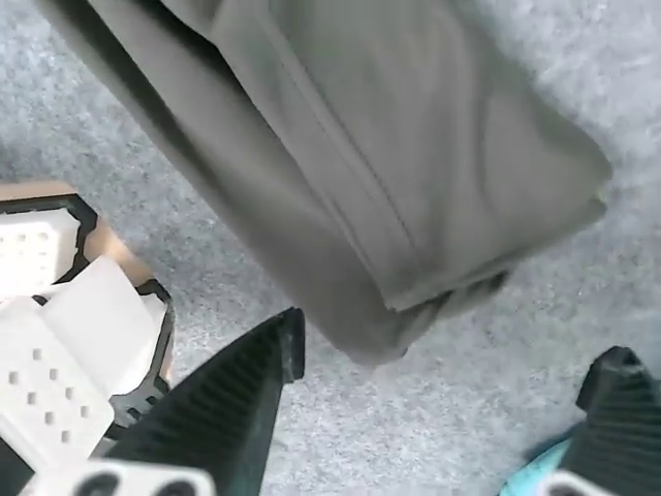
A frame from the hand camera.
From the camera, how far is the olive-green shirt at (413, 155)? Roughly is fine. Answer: 0.19 m
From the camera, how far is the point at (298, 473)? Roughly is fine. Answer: 0.29 m
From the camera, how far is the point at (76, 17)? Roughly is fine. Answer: 0.18 m
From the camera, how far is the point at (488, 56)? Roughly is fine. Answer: 0.17 m
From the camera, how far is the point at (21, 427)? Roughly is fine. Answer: 0.15 m
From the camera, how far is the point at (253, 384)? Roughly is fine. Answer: 0.10 m
